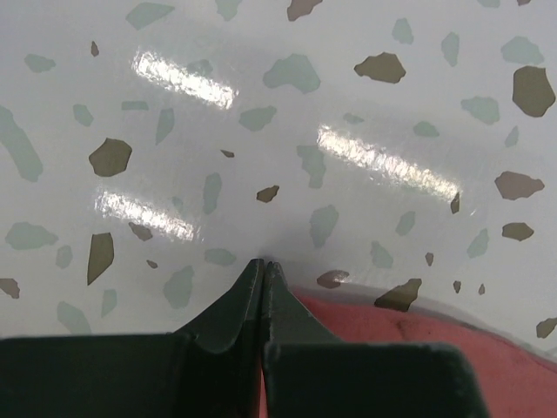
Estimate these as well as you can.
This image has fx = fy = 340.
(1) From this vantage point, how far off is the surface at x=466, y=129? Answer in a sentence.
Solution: The camera is separated from the surface at x=466, y=129 by 13.7 cm.
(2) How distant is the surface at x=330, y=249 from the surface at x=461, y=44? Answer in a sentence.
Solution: The segment joining the surface at x=461, y=44 and the surface at x=330, y=249 has a length of 9.7 cm.
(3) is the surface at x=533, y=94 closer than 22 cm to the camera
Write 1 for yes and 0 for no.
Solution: 1
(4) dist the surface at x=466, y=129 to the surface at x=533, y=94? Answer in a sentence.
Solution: The segment joining the surface at x=466, y=129 and the surface at x=533, y=94 has a length of 2.9 cm.
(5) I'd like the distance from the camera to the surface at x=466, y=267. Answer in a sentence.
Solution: The camera sees the surface at x=466, y=267 at a depth of 15.1 cm.
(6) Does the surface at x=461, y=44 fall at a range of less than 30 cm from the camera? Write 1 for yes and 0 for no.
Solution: 1
